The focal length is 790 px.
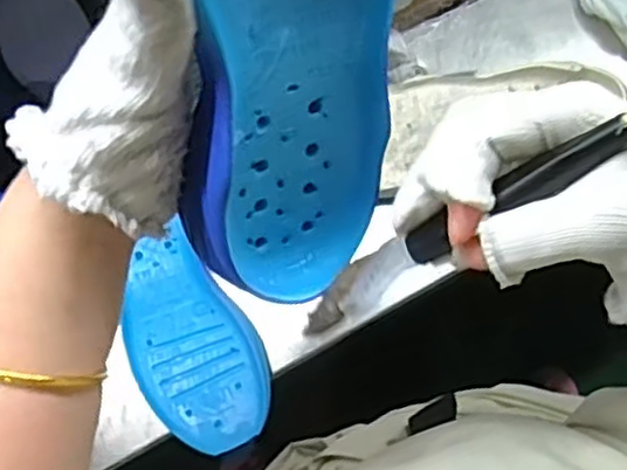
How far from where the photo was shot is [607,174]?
27.5 cm

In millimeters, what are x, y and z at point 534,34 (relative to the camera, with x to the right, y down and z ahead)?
(208, -189, 713)

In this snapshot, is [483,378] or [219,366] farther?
[483,378]

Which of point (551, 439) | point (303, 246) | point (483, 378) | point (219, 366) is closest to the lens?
point (551, 439)

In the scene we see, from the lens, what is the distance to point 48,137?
29.4cm

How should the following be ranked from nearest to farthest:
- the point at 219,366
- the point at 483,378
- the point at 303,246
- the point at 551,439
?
the point at 551,439, the point at 303,246, the point at 219,366, the point at 483,378

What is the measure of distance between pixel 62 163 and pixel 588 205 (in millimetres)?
187

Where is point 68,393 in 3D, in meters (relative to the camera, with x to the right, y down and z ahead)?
(-0.092, 0.061, 0.323)

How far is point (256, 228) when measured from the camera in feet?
1.129

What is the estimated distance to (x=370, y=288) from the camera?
0.321 meters

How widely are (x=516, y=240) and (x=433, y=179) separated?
0.038 metres

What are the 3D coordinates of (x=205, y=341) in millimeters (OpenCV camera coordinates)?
(-83, 85, 649)

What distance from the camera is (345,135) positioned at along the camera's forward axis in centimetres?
33.0

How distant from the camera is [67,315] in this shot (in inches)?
12.45

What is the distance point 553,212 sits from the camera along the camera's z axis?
0.275 m

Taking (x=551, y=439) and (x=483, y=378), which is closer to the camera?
(x=551, y=439)

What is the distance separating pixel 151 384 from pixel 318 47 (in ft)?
1.344

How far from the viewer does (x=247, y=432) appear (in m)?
0.625

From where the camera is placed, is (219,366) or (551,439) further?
(219,366)

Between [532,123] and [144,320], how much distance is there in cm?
44.1

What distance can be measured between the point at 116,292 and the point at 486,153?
0.159 metres

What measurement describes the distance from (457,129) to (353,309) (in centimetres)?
8.4

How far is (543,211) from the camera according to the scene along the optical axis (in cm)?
27.7
